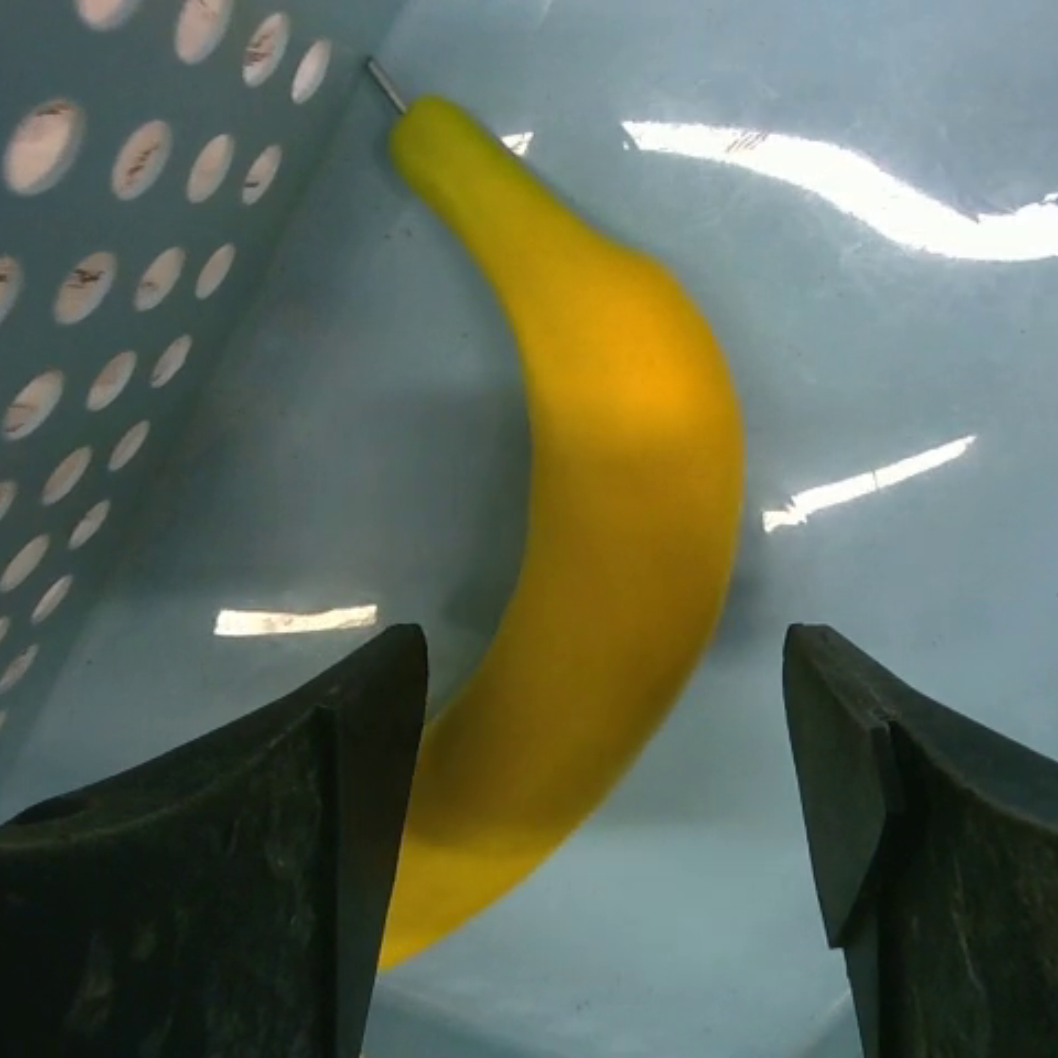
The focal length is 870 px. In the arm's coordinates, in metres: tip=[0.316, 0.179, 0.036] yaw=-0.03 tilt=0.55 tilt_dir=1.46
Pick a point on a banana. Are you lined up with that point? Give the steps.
Banana: at (633, 408)
Spot straight below the gripper: (605, 639)
Gap right in the picture ~ 0.005 m
Gap up in the picture ~ 0.041 m
Picture right, in the arm's axes = (cos(yaw), sin(yaw)) = (cos(-0.03), sin(-0.03)) = (1.000, -0.030)
Picture up, in the arm's axes = (-sin(yaw), cos(yaw)) = (0.030, 1.000)
Move = gap right * picture right + gap up * picture up = 0.005 * (1.000, -0.030) + 0.041 * (0.030, 1.000) = (0.006, 0.041) m
Goal = tip + move = (0.316, 0.179) + (0.006, 0.041) = (0.322, 0.220) m
Length of the move = sqrt(0.006**2 + 0.041**2) = 0.041 m
Lined up (within 0.02 m)? 0.041 >= 0.02, so no
